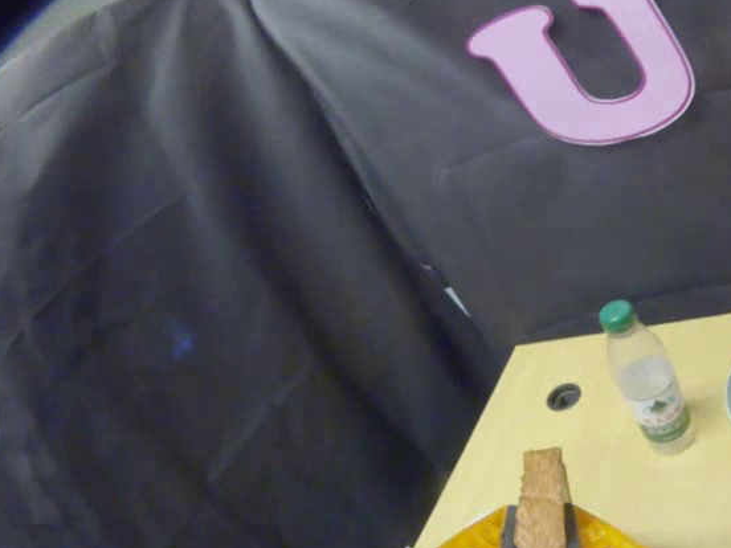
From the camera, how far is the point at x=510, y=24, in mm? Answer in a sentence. Seen from the camera, the point at x=510, y=24 lies at a depth of 550 millimeters.
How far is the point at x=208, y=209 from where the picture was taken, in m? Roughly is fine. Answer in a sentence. In this image, the depth of the point at x=208, y=209 is roughly 0.70 meters.
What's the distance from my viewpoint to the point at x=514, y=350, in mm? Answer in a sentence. Measured from the camera, the point at x=514, y=350 is 777 millimeters away.
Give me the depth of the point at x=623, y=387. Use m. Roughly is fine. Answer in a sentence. The point at x=623, y=387 lies at roughly 0.35 meters from the camera.
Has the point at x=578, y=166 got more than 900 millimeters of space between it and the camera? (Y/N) N
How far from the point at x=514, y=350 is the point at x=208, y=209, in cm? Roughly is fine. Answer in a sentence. The point at x=208, y=209 and the point at x=514, y=350 are 63 centimeters apart.
